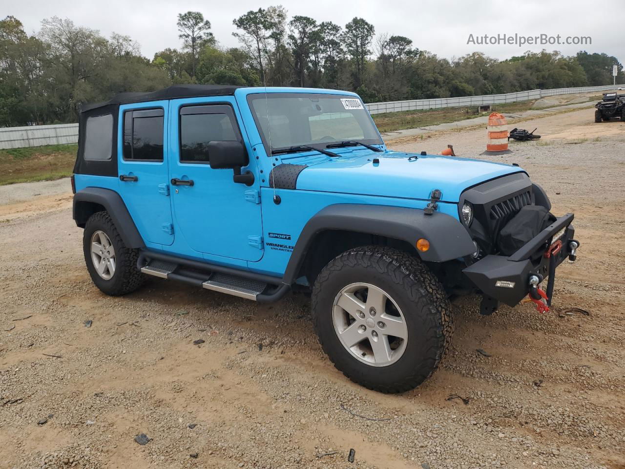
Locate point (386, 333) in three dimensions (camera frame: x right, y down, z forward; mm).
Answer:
(467, 625, 3049)

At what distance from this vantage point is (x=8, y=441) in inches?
114

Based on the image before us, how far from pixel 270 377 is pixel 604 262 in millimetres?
3882

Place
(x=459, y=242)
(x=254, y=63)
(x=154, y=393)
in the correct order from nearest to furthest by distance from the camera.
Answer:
(x=459, y=242), (x=154, y=393), (x=254, y=63)

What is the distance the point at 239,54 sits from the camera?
1727cm

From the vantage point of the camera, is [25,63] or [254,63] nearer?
[254,63]

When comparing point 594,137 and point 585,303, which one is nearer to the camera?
point 585,303

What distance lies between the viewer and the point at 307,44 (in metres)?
12.4

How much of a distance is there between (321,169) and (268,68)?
3863 millimetres

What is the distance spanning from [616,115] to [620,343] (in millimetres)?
22030

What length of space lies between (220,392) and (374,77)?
164 ft

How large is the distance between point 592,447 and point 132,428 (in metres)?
2.63

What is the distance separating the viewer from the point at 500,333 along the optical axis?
3881mm

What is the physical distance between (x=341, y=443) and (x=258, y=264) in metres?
1.56

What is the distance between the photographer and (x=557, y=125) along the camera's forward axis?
22344 mm

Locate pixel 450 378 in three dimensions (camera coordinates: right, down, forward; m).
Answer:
(0.95, 0.99, 3.31)

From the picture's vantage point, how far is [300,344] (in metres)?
3.93

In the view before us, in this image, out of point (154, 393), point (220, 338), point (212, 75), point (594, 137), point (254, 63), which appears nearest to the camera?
point (154, 393)

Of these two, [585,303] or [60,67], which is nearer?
[585,303]

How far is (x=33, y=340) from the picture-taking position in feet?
14.1

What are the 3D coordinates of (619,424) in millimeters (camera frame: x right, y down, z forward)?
(1741, 1079, 2738)

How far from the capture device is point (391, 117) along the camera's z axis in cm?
3491

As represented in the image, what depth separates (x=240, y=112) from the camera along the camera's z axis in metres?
3.73
